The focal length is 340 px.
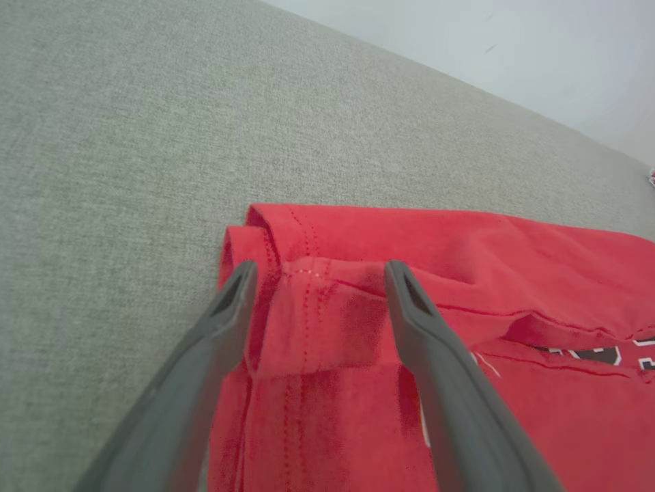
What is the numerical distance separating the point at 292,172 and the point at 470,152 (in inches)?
5.61

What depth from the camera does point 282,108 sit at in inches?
6.95

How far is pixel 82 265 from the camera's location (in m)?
0.104

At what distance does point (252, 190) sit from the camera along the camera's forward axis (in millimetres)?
142

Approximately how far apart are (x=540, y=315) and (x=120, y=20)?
253 mm

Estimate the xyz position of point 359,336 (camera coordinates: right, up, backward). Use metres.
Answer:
(0.010, -0.028, -0.105)

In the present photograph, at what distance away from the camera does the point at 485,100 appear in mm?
317

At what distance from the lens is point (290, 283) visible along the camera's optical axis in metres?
0.097

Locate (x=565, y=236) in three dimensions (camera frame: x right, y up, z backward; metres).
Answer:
(0.145, 0.006, -0.204)

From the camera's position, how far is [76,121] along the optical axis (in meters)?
0.127

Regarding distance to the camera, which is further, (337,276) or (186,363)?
(337,276)

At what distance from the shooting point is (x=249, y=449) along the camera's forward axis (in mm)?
97

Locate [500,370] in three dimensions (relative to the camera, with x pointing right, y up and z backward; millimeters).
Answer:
(71, -51, -139)

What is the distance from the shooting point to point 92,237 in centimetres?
10.9

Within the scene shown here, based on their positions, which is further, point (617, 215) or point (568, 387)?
point (617, 215)

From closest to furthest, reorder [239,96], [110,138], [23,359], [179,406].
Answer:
[179,406]
[23,359]
[110,138]
[239,96]

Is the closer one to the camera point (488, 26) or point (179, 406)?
point (179, 406)

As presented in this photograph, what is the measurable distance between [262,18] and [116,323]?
22.4cm

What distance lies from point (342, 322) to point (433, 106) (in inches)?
8.35

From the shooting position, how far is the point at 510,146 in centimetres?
26.8

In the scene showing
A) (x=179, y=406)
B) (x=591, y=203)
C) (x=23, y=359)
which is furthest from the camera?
(x=591, y=203)

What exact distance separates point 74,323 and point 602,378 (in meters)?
0.221

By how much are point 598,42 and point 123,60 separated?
2.056 feet
